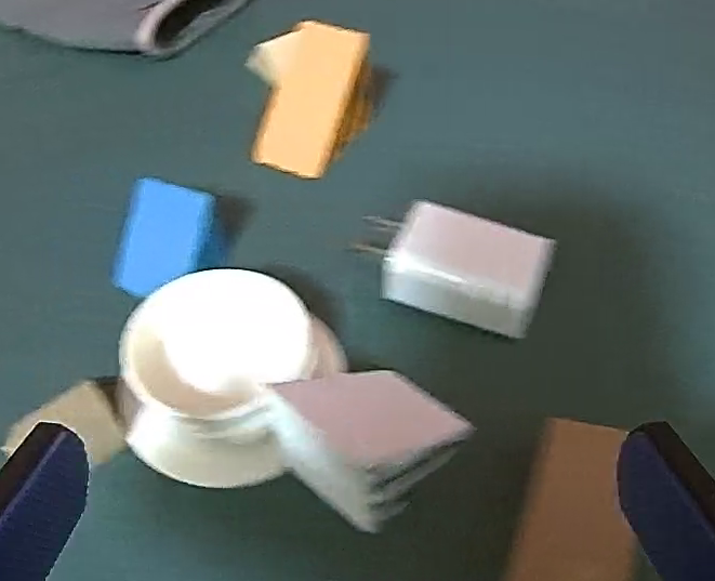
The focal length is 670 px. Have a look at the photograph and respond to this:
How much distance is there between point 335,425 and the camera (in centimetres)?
14.3

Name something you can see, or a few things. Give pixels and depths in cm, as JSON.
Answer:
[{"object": "brown block", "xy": [565, 542], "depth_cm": 14.1}]

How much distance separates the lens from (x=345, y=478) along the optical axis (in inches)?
5.32

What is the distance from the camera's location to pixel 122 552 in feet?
0.516

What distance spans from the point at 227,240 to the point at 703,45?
10.84 inches

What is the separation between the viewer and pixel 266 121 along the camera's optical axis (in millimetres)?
256

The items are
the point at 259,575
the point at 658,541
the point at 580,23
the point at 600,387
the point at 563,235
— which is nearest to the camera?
the point at 658,541

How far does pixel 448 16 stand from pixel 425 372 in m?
0.228

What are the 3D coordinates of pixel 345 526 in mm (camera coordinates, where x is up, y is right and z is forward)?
(-60, -3, 161)

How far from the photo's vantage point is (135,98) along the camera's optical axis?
299mm

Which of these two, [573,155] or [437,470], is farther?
[573,155]

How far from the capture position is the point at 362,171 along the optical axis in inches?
9.96

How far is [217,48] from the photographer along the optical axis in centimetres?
32.6

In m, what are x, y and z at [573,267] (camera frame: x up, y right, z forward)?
(0.007, 0.072, 0.215)

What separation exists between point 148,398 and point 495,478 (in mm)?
91

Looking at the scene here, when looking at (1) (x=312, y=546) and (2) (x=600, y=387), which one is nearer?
(1) (x=312, y=546)

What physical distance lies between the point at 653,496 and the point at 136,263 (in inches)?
6.85

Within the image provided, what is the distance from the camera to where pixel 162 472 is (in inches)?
6.75
